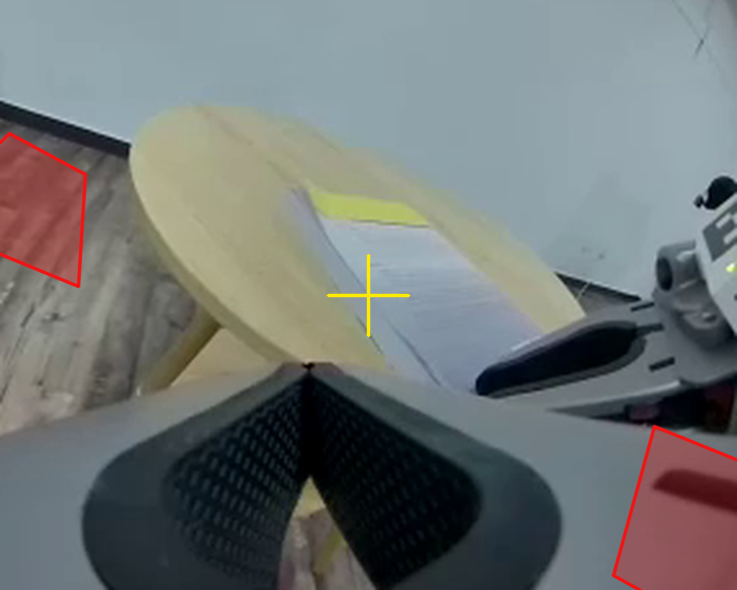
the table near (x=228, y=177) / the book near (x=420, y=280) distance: 19 centimetres
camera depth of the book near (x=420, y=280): 33 centimetres
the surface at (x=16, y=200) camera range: 98 centimetres
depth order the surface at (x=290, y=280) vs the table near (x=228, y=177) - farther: the table near (x=228, y=177)
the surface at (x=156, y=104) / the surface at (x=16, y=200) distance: 74 centimetres
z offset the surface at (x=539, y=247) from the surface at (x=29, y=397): 210 centimetres
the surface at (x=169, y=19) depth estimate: 117 centimetres
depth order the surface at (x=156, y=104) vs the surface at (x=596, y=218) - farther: the surface at (x=596, y=218)
